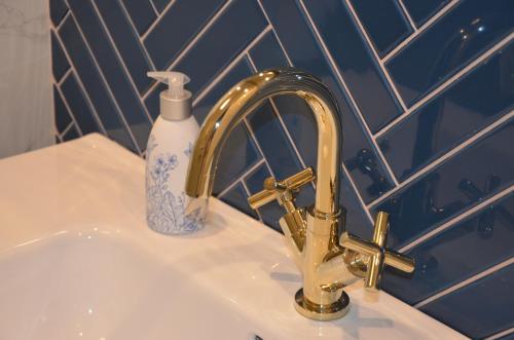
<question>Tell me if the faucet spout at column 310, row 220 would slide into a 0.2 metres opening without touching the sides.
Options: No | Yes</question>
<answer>Yes</answer>
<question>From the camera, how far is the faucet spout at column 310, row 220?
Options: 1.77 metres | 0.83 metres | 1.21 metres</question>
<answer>1.21 metres</answer>
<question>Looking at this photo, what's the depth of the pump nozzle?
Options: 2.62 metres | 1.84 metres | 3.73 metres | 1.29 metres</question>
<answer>1.29 metres</answer>
